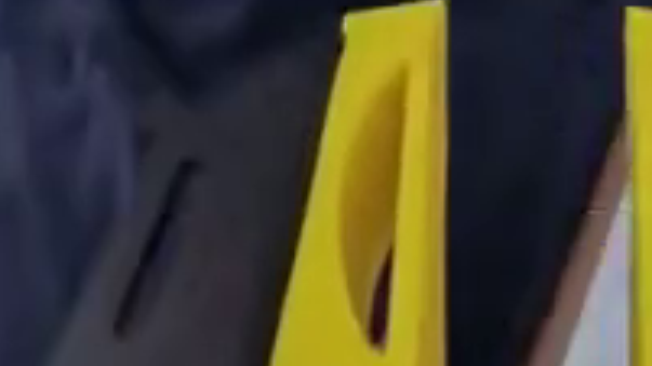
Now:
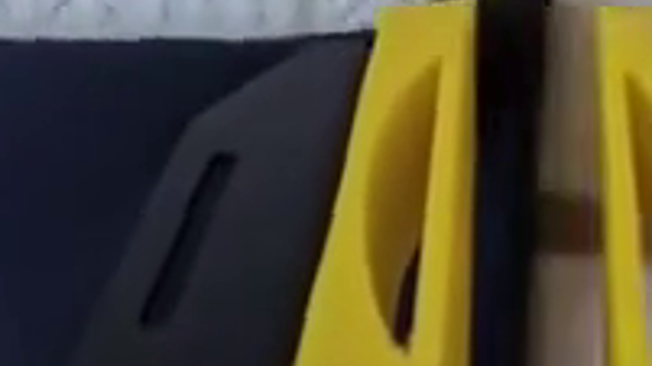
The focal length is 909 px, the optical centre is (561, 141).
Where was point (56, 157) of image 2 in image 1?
[274, 32]
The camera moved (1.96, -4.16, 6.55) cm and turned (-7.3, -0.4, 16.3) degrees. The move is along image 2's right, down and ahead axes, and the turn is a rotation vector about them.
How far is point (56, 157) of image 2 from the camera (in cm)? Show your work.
Same point in image 1: (274, 32)
Lens distortion: too large to triangulate
Depth by eye ≈ 17.9 cm
